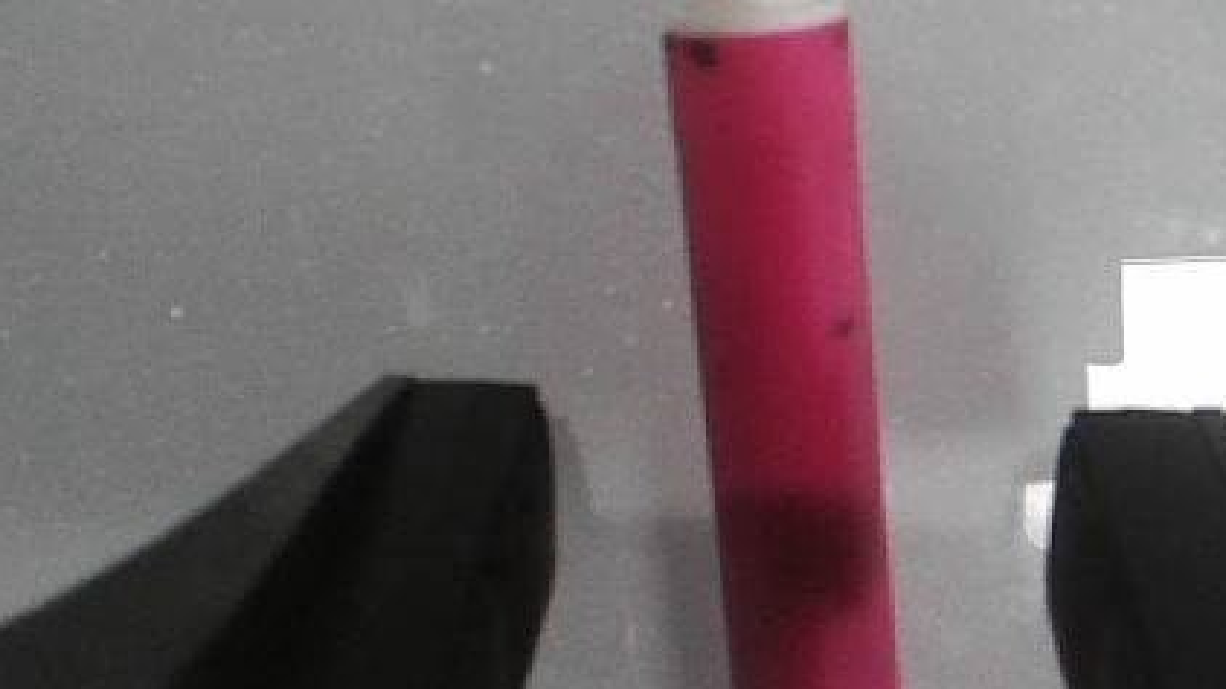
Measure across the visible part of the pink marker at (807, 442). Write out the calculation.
True span ≈ 1.5 cm
Edges: (711, 451), (879, 437)
Span in the image = √((879 - 711)² + (451 - 437)²) = 169 px
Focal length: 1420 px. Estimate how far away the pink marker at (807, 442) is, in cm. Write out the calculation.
Distance from the camera = focal length × true span / span in the image = 1420 × 1.5 / 169 = 12.6 cm
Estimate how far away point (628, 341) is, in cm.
13.3
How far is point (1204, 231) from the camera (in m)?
0.140
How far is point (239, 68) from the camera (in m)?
0.123
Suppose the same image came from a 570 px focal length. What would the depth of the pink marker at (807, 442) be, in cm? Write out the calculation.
Distance from the camera = focal length × true span / span in the image = 570 × 1.5 / 169 = 5.1 cm
